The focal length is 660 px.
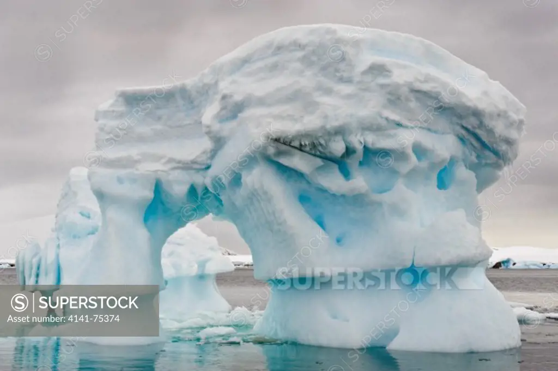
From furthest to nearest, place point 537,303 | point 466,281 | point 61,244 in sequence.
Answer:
point 537,303, point 61,244, point 466,281

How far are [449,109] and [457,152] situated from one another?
877mm

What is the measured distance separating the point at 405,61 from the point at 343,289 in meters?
4.39

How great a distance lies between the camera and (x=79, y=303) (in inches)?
570

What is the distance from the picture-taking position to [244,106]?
12.6 m

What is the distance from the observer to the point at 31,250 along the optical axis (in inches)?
741

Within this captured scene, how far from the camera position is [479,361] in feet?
34.7

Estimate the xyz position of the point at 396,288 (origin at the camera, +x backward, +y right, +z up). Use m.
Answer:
(-12.33, 2.19, -1.91)

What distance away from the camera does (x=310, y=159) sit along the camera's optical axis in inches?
486

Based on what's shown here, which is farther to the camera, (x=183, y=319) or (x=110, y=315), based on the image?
(x=183, y=319)

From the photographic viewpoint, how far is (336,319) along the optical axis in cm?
1241

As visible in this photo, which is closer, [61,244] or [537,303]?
[61,244]

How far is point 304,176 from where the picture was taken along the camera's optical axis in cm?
1270

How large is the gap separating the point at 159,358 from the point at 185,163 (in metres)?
4.13

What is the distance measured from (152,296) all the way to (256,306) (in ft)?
42.6

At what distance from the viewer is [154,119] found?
14320 millimetres

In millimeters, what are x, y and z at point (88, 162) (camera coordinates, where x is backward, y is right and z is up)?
(-14195, -4087, 484)

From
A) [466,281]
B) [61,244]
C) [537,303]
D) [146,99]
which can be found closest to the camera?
[466,281]

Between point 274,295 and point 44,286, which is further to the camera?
point 44,286

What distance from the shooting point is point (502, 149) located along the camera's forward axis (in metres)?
12.8

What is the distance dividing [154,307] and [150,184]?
2723mm

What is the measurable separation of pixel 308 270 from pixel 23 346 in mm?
6062

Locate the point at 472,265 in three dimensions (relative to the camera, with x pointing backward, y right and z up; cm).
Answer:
(-1179, 343, -142)
